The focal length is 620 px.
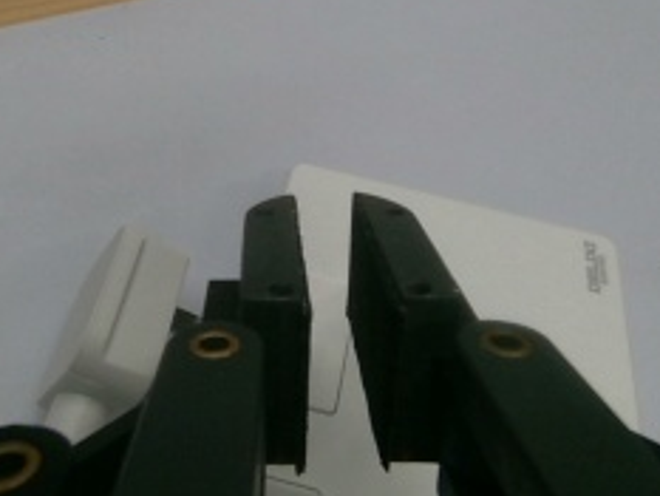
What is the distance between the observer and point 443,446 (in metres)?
0.082

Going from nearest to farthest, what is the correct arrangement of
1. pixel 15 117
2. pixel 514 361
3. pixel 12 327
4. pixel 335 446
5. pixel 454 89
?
1. pixel 514 361
2. pixel 335 446
3. pixel 12 327
4. pixel 15 117
5. pixel 454 89

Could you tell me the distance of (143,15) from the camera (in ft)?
0.716

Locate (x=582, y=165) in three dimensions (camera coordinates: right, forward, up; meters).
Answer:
(0.083, 0.212, 0.028)

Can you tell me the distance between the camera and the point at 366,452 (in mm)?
123

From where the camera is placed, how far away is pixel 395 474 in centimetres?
12.2

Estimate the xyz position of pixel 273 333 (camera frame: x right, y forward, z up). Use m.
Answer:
(-0.007, 0.078, -0.011)

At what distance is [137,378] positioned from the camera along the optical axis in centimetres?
11.6

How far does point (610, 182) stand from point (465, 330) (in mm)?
155

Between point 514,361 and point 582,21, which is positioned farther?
point 582,21

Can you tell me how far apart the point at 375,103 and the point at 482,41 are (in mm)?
60

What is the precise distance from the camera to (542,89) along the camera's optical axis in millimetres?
230

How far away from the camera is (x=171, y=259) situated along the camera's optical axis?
13.1 cm

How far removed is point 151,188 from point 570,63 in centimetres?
16.6

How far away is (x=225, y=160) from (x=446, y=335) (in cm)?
12.5

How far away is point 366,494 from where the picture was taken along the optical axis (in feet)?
0.389

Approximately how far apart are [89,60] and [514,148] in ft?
0.484

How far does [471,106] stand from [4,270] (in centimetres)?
16.0

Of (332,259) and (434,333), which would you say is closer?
(434,333)

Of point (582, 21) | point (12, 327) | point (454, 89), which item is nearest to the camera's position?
point (12, 327)

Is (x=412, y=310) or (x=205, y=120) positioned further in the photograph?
(x=205, y=120)

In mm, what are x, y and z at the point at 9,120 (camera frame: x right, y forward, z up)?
(-101, 183, 40)

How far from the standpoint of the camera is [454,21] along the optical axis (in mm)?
245
